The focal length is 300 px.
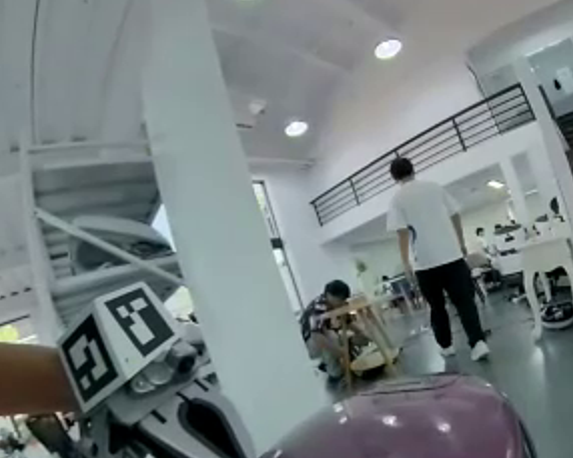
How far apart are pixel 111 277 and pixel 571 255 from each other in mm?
2675

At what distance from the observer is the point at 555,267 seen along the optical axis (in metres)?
1.676

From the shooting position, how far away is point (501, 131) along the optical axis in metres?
5.150

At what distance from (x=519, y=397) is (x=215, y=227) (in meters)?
1.727

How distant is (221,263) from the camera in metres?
0.941

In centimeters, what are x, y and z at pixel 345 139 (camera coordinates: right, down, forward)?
(142.7, -232.3, 778.3)

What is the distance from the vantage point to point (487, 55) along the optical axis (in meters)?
5.596

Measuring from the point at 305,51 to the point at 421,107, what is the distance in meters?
2.689

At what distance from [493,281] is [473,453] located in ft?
18.425

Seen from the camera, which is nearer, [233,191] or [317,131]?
[233,191]

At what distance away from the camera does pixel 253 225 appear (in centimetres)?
102.8

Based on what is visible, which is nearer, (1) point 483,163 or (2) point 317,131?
(1) point 483,163

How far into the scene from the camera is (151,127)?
1154 millimetres

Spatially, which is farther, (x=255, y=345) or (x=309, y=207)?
(x=309, y=207)

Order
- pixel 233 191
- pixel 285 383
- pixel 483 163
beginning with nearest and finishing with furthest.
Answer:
pixel 285 383 → pixel 233 191 → pixel 483 163

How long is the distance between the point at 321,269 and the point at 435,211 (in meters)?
5.563

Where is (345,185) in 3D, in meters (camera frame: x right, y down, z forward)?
(1.474, -1.157, 7.834)

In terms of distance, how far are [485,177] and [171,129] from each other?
639.5 cm

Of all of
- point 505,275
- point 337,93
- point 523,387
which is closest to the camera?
point 523,387

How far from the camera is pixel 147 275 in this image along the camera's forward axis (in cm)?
115.4

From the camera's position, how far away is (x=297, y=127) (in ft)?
24.041

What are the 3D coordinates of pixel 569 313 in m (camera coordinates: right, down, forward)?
(2.298, 0.542, 1.745)

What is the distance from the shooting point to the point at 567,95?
15.197 feet
